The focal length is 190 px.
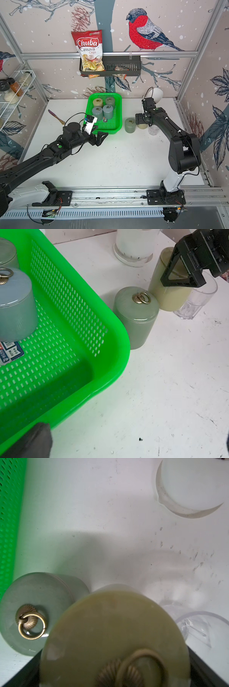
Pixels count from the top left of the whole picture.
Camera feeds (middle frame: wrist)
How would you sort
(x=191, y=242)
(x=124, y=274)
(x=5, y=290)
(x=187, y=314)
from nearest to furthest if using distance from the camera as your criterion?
(x=191, y=242)
(x=5, y=290)
(x=187, y=314)
(x=124, y=274)

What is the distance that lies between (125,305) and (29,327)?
164 mm

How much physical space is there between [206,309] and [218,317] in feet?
0.12

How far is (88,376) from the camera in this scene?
13.30 inches

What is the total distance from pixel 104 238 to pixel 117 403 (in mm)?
477

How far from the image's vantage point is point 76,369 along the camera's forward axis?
1.124ft

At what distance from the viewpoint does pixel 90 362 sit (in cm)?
34.8

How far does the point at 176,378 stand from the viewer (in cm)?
36.2

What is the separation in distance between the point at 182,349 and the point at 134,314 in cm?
15.2

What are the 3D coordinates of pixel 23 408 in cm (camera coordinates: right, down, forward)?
(-12.3, 8.2, 30.4)

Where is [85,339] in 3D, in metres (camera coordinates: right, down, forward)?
(-0.048, -0.008, 0.348)

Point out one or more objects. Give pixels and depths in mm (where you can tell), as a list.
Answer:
- small blue canister (1,299): 286 mm
- clear glass (197,299)
- small dark sticker (7,352): 343 mm
- white holder (137,236): 453 mm
- cream tea canister (167,296): 341 mm
- green-grey canister (135,317): 310 mm

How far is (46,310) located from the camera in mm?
398

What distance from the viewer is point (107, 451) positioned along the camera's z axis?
0.949ft

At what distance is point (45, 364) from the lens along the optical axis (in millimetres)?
341

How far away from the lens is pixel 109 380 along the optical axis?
23.7 centimetres

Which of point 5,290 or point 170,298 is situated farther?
point 170,298

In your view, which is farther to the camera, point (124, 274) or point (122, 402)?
point (124, 274)
